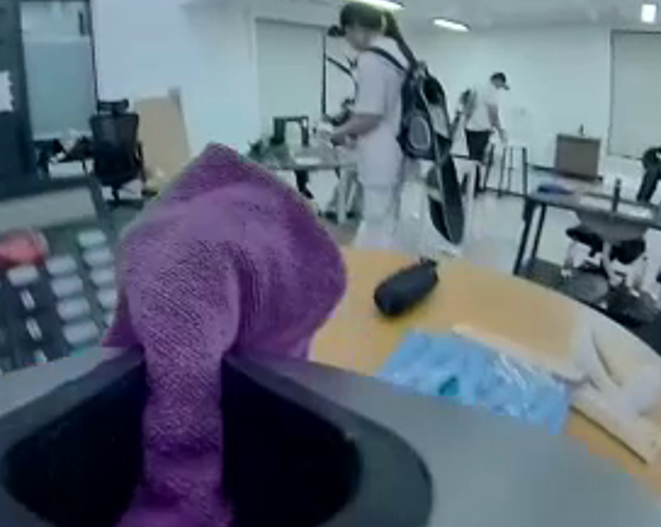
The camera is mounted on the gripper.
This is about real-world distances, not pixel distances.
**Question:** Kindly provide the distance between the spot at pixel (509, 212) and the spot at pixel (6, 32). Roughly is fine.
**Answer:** Around 21 feet

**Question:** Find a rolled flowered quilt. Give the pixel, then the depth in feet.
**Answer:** Can't see any rolled flowered quilt

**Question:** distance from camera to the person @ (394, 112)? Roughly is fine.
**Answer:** Around 6 feet

